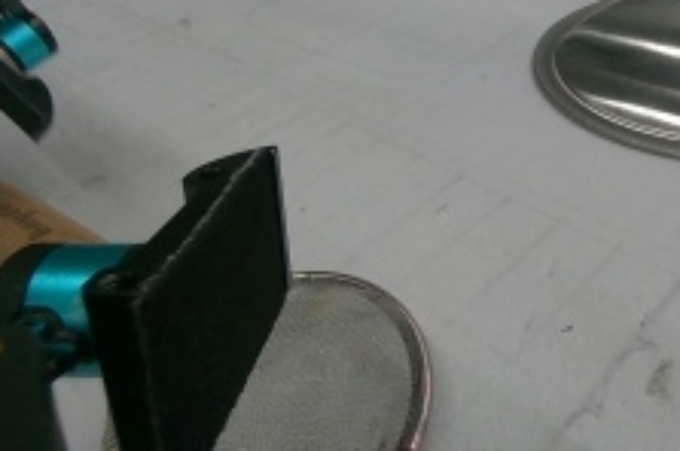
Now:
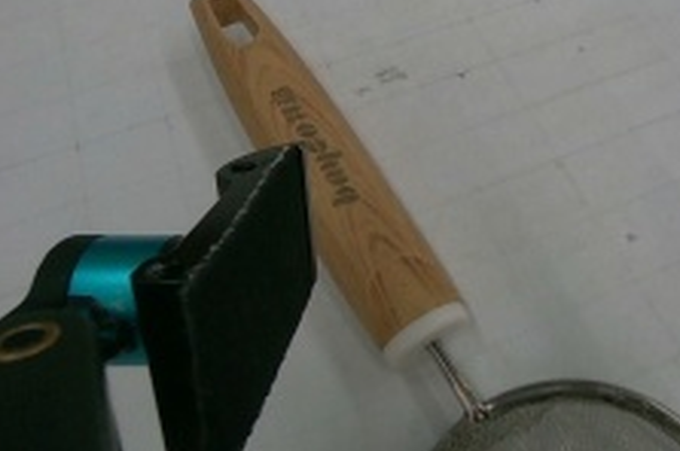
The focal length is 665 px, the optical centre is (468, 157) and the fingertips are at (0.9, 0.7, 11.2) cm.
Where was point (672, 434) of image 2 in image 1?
[380, 304]
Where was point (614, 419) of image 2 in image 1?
[339, 296]
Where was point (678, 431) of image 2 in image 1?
[384, 300]
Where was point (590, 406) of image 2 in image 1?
[322, 287]
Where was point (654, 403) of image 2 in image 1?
[366, 281]
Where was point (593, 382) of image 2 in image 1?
[320, 271]
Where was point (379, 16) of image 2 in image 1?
[79, 151]
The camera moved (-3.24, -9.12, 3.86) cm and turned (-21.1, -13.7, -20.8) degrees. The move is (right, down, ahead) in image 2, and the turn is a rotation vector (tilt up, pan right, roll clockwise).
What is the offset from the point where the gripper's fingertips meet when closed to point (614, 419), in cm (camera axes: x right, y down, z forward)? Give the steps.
Match in image 1: (339, 296)
Lens distortion: small
With the camera's turn undone = (339, 296) rotated by (21.1, 13.7, 20.8) degrees = (502, 27)
Shift in y = 27 - 419 = -392 px
Pixels from centre = 27 - 157 = -130 px
Depth = (focal length · move down - pixels from centre · move ahead) / shift = (665 · (-9.12) - (-130) · 3.86) / (-392) = (-6064.8 - (-501.8)) / (-392) = -5563 / (-392) = 14.2 cm
Right of the camera = (x - centre x) · depth / focal length = (614 - 468) · 14.2 / 665 = 3.1 cm
Down from the camera = (y - centre y) · depth / focal length = (419 - 157) · 14.2 / 665 = 5.6 cm
From the fingertips = (right, down, depth) - fingertips = (3.1, 5.6, 14.2) - (0.9, 0.7, 11.2) = (2.2, 4.9, 3.0) cm
Would closing now pinch that exact spot? no
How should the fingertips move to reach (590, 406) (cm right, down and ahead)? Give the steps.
Match in image 1: (322, 287)
Lens distortion: small
With the camera's turn undone = (322, 287) rotated by (21.1, 13.7, 20.8) degrees = (490, 12)
Shift in y = 12 - 406 = -394 px
Pixels from centre = 12 - 157 = -145 px
Depth = (focal length · move down - pixels from centre · move ahead) / shift = (665 · (-9.12) - (-145) · 3.86) / (-394) = (-6064.8 - (-559.7)) / (-394) = -5505.1 / (-394) = 14.0 cm
Right of the camera = (x - centre x) · depth / focal length = (590 - 468) · 14.0 / 665 = 2.6 cm
Down from the camera = (y - centre y) · depth / focal length = (406 - 157) · 14.0 / 665 = 5.2 cm
From the fingertips = (right, down, depth) - fingertips = (2.6, 5.2, 14.0) - (0.9, 0.7, 11.2) = (1.7, 4.5, 2.8) cm
Would closing now pinch that exact spot? no
